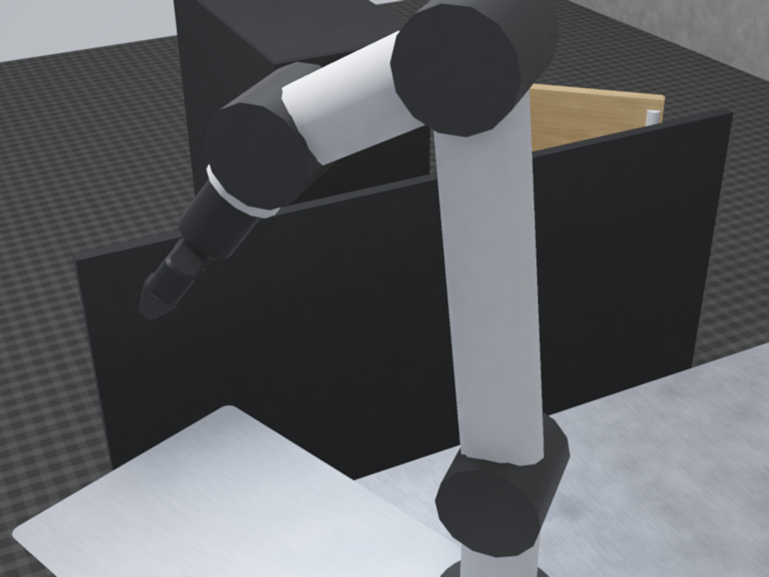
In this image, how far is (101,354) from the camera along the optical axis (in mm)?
1503

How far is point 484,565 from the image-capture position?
1.059 meters

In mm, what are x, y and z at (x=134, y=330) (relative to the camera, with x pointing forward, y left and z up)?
(1508, 345, -58)

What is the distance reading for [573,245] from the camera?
1809 millimetres

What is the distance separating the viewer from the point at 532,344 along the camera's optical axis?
0.945m

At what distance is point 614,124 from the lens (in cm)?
242.7

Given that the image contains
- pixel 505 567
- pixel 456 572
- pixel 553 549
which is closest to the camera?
pixel 505 567

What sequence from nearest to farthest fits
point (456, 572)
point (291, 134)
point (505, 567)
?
1. point (291, 134)
2. point (505, 567)
3. point (456, 572)

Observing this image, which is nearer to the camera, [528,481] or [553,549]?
[528,481]

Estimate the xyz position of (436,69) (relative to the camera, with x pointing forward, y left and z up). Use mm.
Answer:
(806, -39, 162)

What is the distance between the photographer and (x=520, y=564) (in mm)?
1058

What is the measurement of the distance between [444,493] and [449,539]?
0.261 metres

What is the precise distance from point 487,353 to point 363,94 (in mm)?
243

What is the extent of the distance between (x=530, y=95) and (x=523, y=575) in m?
1.565

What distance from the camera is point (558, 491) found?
1320 mm

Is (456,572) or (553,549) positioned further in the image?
(553,549)

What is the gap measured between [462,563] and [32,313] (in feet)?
7.966

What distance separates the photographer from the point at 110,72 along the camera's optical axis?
5.026 metres

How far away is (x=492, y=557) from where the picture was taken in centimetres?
105.0

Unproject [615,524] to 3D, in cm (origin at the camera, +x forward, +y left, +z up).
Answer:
(127.1, -26.9, -27.5)

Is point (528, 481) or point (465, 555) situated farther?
point (465, 555)

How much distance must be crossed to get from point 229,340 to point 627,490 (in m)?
0.608

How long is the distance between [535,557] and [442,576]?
0.125 m
